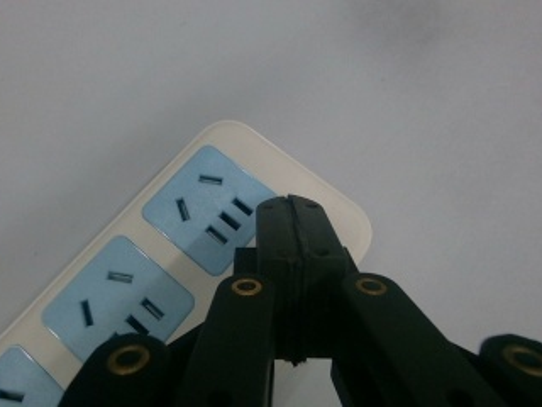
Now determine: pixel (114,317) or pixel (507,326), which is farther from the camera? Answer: pixel (507,326)
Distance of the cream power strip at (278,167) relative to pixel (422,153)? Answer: around 7.6cm
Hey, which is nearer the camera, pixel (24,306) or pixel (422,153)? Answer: pixel (24,306)
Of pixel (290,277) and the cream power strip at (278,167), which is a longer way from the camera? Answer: the cream power strip at (278,167)
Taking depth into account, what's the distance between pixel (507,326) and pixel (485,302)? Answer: around 1.1cm
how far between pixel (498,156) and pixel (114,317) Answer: around 16.9cm
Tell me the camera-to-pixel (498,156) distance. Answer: around 16.8cm
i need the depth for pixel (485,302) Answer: around 14.6cm
